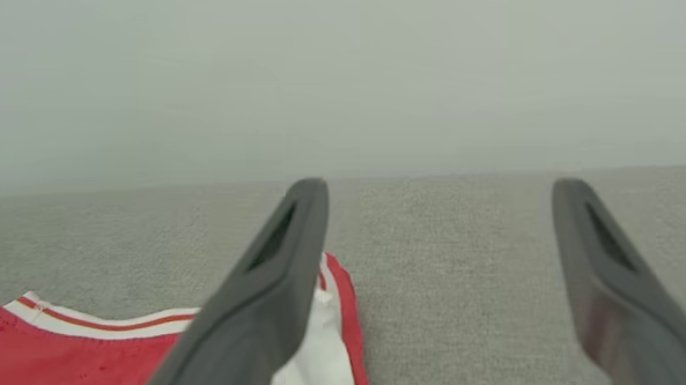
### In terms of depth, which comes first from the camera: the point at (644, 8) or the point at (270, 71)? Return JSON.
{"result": "point at (644, 8)"}

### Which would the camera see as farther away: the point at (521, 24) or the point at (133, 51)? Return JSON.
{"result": "point at (133, 51)"}

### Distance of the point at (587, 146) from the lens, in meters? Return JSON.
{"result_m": 0.56}

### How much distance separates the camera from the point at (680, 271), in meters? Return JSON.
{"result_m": 0.28}

